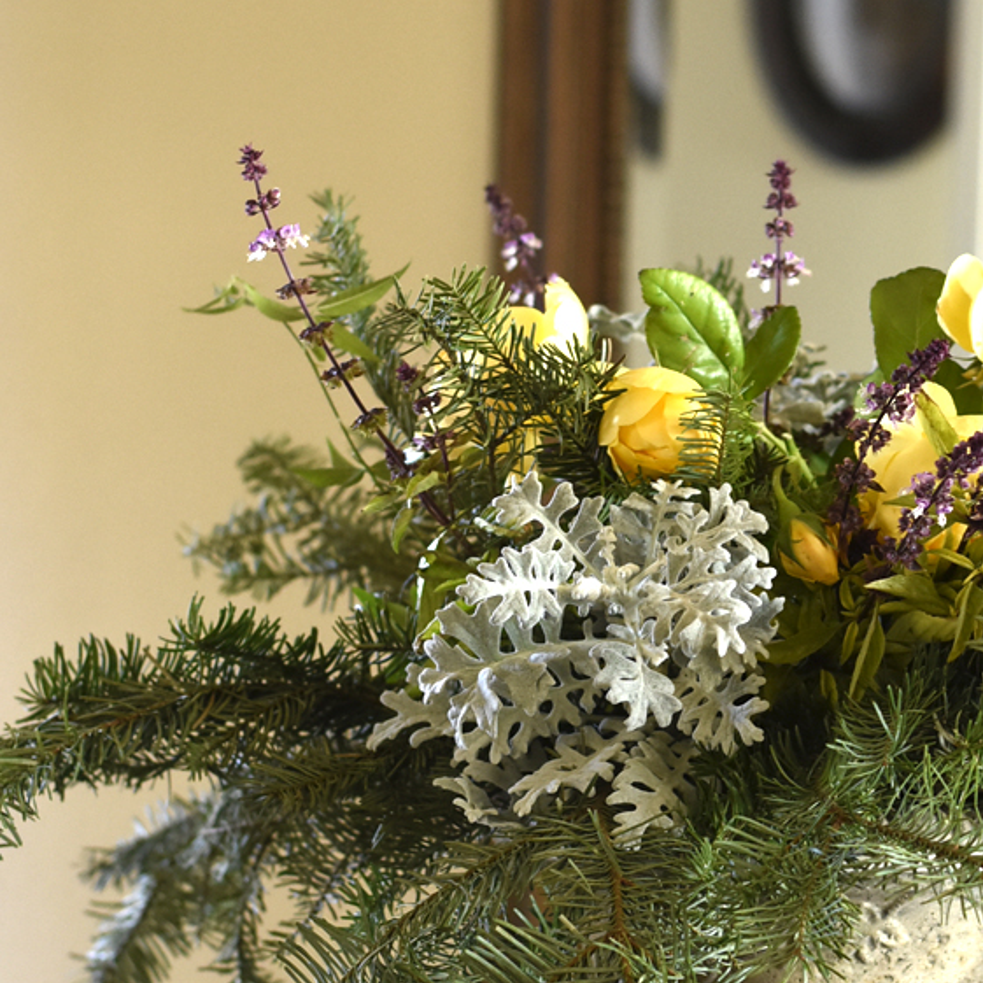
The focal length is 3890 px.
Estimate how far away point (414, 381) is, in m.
1.43
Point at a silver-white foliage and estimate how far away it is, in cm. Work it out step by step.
Position in the image: (598, 652)
Opposite edges: (442, 780), (766, 530)
Apparent size = √((766 − 442)² + (780 − 530)²) = 409 px
True size ≈ 14.2 cm
Depth = focal length × true size ÷ apparent size = 3890 × 14.2 ÷ 409 = 135.1 cm
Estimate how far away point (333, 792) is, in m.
1.49
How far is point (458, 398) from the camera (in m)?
1.41
